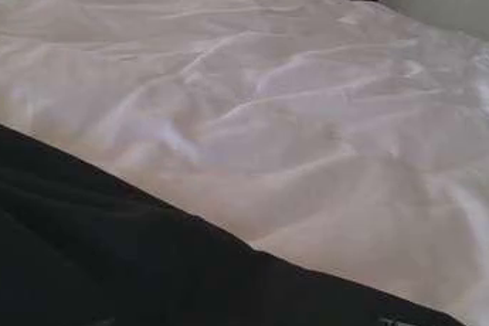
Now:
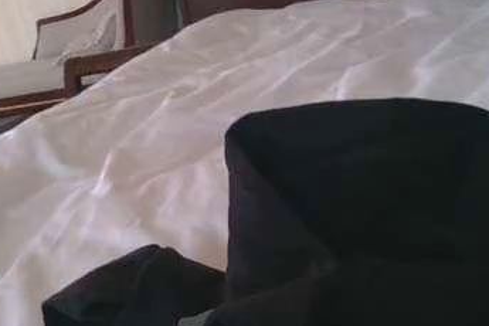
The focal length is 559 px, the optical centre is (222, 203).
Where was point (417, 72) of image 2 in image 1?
[293, 58]
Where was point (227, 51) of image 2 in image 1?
out of view
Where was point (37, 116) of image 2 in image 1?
out of view
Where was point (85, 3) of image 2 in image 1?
out of view
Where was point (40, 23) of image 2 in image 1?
out of view
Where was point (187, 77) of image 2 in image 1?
out of view
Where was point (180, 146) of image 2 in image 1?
[52, 25]
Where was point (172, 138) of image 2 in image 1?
[50, 15]
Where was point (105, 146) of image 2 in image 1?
out of view
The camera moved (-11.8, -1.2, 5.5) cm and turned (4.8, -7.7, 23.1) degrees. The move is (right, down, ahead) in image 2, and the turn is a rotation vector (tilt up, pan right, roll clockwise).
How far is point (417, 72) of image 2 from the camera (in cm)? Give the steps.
Same point in image 1: (293, 58)
Lens distortion: small
Without the rotation = (293, 58) rotated by (-4.8, 7.7, -23.1) degrees = (313, 73)
Parallax in x = 313 − 417 = -104 px
Pixels from centre = 313 − 222 = 91 px
Depth = (focal length × move right − pixels from centre × move ahead) / parallax = (559 × (-11.8) − 91 × 5.5) / (-104) = (-6596.2 − 500.5) / (-104) = -7096.7 / (-104) = 68.2 cm
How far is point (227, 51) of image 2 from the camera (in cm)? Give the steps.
Same point in image 1: out of view, so can't triangulate
Depth ≈ 112.2 cm
